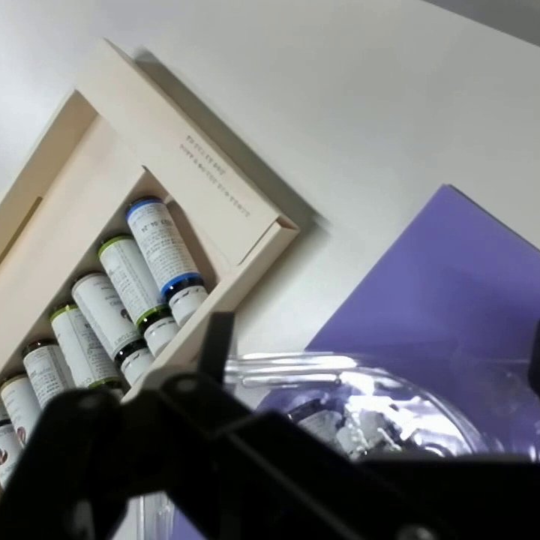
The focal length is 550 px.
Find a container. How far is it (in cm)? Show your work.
Location: (172, 267)
Edges: (148, 267), (187, 249)
Size in pixels = sqrt((187 - 148)**2 + (267 - 249)**2) = 43 px
True size ~ 2.3 cm
Distance from the camera = focal length * true size / size in pixels = 550 * 2.3 / 43 = 29.4 cm
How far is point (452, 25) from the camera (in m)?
0.262
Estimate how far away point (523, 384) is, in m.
0.227
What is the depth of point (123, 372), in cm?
30.8
